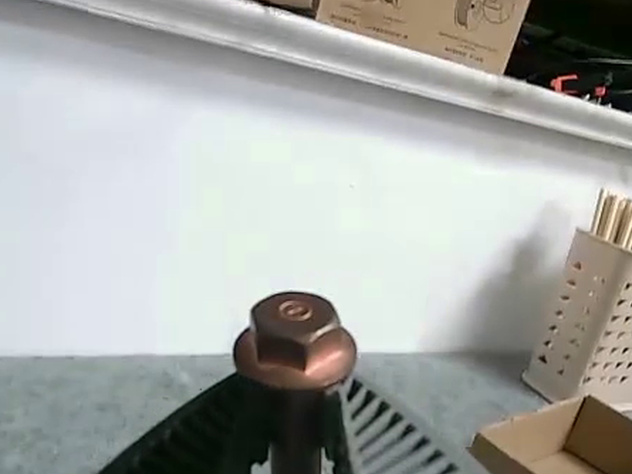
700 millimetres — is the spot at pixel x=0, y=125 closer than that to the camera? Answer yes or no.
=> Yes.
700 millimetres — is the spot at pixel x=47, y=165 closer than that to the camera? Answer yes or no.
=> Yes.
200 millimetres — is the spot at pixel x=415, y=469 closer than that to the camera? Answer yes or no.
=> Yes.
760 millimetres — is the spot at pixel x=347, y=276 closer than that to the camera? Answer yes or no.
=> Yes.
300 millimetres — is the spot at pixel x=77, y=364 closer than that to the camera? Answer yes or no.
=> No.
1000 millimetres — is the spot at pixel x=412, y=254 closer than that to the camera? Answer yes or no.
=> Yes.
